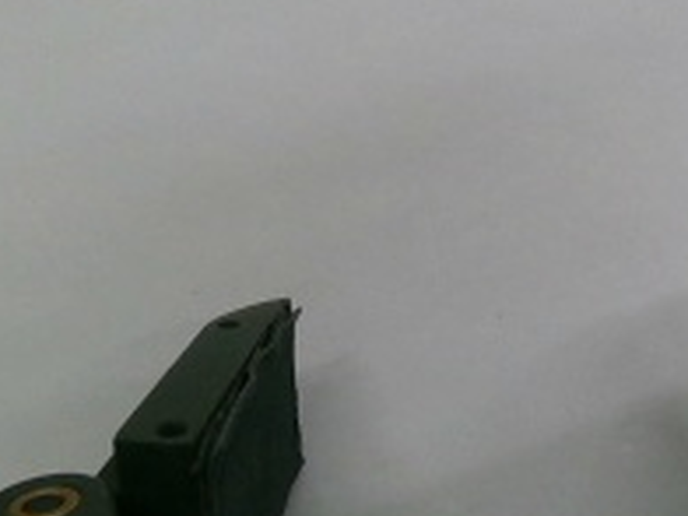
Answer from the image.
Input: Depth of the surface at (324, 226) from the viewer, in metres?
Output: 0.111
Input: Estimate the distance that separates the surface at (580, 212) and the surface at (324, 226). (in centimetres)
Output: 3.8
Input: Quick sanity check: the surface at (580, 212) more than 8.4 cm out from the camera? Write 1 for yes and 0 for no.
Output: 1
